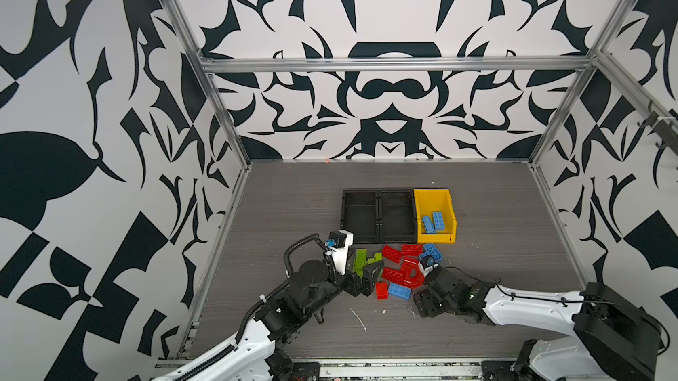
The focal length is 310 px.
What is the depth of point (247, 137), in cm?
121.1
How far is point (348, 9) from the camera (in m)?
0.847
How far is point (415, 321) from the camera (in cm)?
85.3
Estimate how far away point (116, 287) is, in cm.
66.6
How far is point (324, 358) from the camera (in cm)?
79.0
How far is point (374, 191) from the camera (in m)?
1.034
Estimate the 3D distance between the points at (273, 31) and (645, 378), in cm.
109.7
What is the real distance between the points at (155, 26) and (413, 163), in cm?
91.1
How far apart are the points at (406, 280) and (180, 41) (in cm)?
95.7
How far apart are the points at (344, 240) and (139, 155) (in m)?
0.536
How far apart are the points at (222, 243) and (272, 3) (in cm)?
76.1
